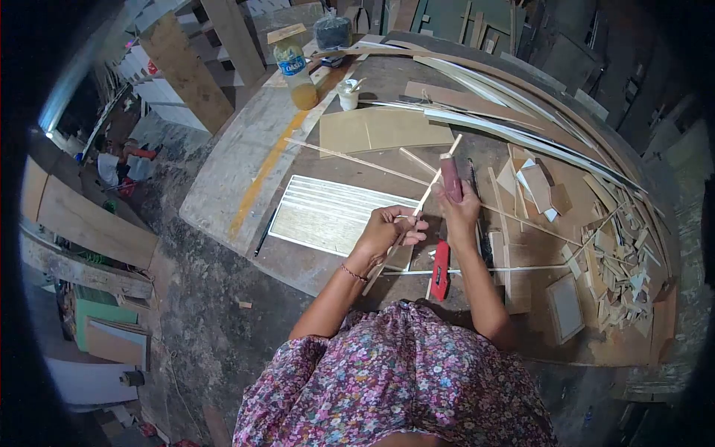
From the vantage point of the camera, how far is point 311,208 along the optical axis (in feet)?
1.756

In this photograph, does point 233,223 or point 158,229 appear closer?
point 233,223

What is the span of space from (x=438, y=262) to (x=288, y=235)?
34.6cm

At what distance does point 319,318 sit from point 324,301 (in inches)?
1.17

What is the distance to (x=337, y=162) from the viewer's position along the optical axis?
574 mm

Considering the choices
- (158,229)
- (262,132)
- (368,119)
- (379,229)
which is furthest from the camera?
(158,229)

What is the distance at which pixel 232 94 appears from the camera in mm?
2173

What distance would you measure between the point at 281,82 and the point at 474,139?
820 mm

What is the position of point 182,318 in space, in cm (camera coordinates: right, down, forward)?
(-166.9, 78.0, 141.0)

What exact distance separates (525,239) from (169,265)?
262.9 cm

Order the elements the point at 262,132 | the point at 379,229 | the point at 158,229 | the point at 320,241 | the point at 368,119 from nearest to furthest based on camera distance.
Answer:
the point at 379,229 < the point at 320,241 < the point at 368,119 < the point at 262,132 < the point at 158,229

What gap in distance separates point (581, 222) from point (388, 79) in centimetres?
82.8

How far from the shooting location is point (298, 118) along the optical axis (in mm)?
721

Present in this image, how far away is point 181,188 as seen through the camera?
1.850 metres

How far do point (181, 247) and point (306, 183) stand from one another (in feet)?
6.378

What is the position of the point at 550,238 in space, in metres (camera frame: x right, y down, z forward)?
(0.484, 0.020, 0.474)

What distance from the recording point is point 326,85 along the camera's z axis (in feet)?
2.526

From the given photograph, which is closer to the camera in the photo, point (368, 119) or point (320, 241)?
point (320, 241)

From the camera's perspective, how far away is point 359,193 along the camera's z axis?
1.789 ft

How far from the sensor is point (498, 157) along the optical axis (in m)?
0.572

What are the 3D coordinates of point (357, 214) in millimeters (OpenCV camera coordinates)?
(-30, -39, 527)

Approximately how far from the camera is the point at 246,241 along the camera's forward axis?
0.584 metres

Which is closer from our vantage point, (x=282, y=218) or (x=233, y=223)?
(x=282, y=218)
